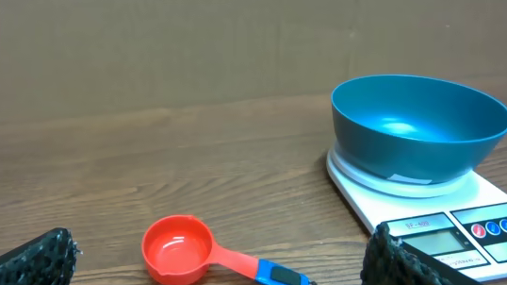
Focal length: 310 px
Question: A crop window starts centred on the image; to bring it closer to the display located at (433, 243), should it slide right or left?
(A) right
(B) left
Answer: A

Question: Which half of a mirrored copy of this photo contains the blue bowl located at (421, 126), left or right?
(A) left
(B) right
Answer: A

Question: If the robot's leftward approach in the camera view was meant to end in line with the display, which error did it make, overshot or stopped short?
(A) stopped short
(B) overshot
Answer: B

Question: Which edge of the photo, left or right, is the white scale located at (461, 225) farther from?
(A) right
(B) left
Answer: B

Question: Imagine arms parked at each side of the frame. Which arm, right or left, would need to stretch more to reach the blue bowl located at (421, 126)?
(A) left
(B) right
Answer: A

